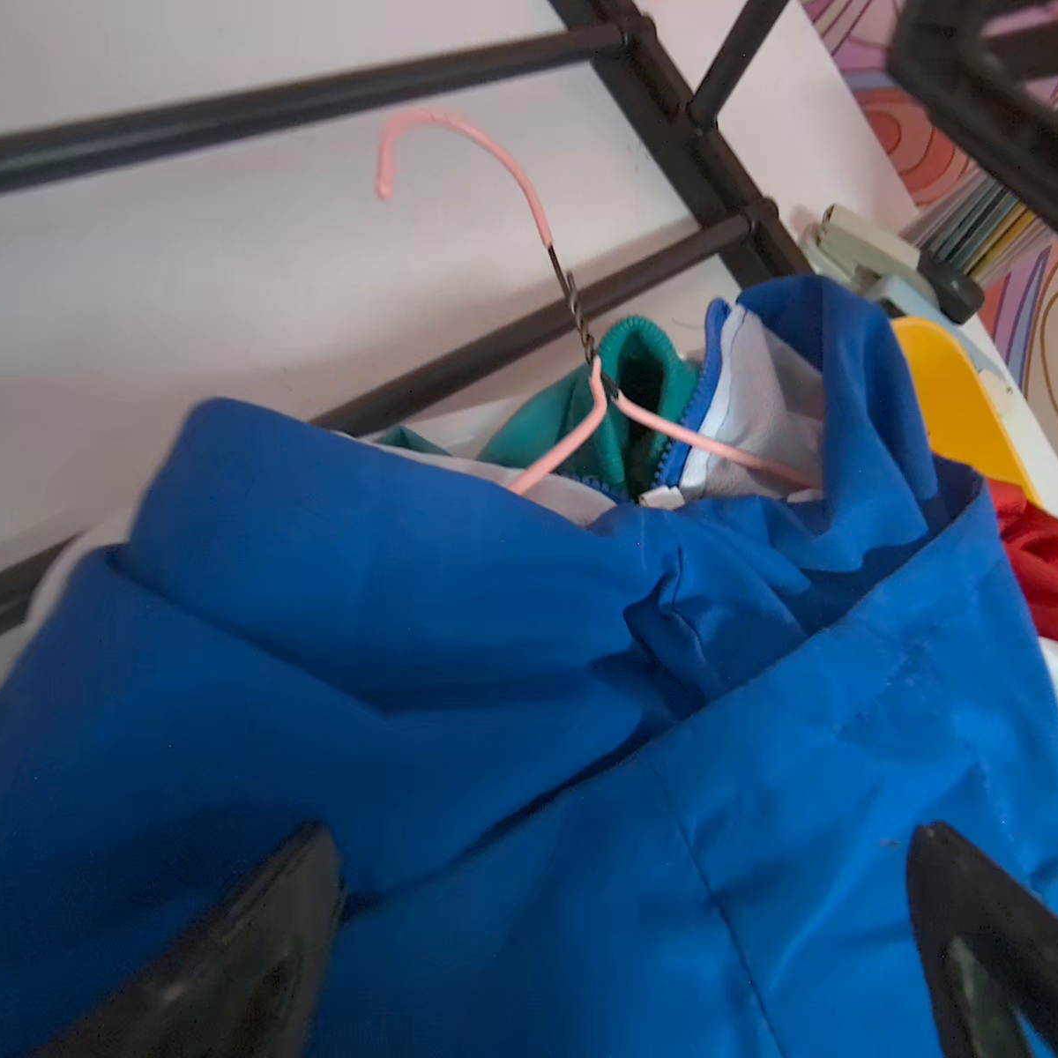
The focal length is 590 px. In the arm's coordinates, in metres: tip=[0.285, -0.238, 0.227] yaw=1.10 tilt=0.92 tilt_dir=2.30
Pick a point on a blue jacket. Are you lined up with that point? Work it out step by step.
Blue jacket: pixel (621, 740)
Spot straight below the gripper: (421, 797)
Offset right in the picture ≈ 0.017 m
Offset up in the picture ≈ 0.018 m
Picture right, in the arm's axes = (cos(yaw), sin(yaw)) = (cos(1.10), sin(1.10)) = (0.454, 0.891)
Picture up, in the arm's axes = (-sin(yaw), cos(yaw)) = (-0.891, 0.454)
Move = offset right · picture right + offset up · picture up = 0.017 · (0.454, 0.891) + 0.018 · (-0.891, 0.454) = (-0.008, 0.023) m
Target = tip + move = (0.285, -0.238) + (-0.008, 0.023) = (0.277, -0.215) m
Length of the move = √((-0.008)² + 0.023²) = 0.024 m
Lined up (within 0.02 m)? 0.024 ≥ 0.02, so no
